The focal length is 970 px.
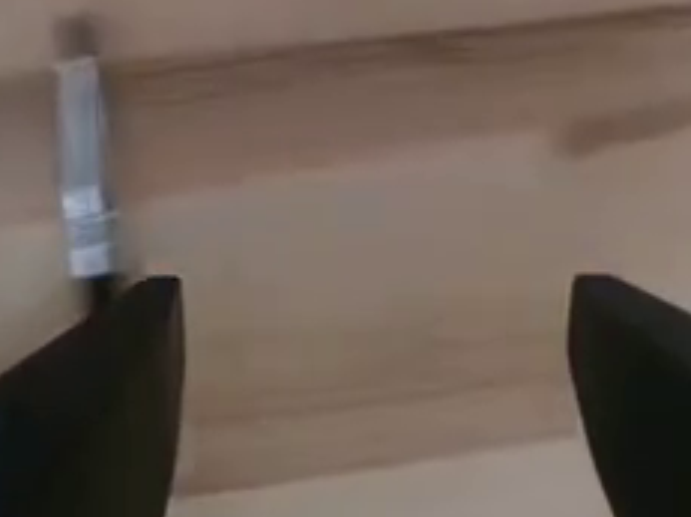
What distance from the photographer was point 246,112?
0.136 metres

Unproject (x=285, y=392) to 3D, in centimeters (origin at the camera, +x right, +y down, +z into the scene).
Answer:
(-0.9, 2.0, 14.7)

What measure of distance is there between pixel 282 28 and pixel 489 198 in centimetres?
3.8

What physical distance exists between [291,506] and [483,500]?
29 millimetres

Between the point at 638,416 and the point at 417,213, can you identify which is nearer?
the point at 638,416

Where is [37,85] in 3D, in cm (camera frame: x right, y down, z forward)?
(-4.4, -2.5, 13.5)

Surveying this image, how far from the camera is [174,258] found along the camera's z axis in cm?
14.2

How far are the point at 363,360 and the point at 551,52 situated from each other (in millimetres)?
52

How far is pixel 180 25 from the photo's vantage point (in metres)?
0.133

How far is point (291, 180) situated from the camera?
0.138 metres

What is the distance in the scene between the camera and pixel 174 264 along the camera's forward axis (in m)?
0.142

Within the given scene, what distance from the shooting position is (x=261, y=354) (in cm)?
14.6

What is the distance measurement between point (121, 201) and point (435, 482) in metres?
0.063

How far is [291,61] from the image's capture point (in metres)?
0.134

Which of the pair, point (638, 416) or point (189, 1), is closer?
point (638, 416)

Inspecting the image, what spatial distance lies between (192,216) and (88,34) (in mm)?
30

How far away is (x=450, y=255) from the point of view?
141mm

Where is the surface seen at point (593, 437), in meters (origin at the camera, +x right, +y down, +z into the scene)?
(0.025, 0.018, 0.103)

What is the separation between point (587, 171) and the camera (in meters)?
0.138
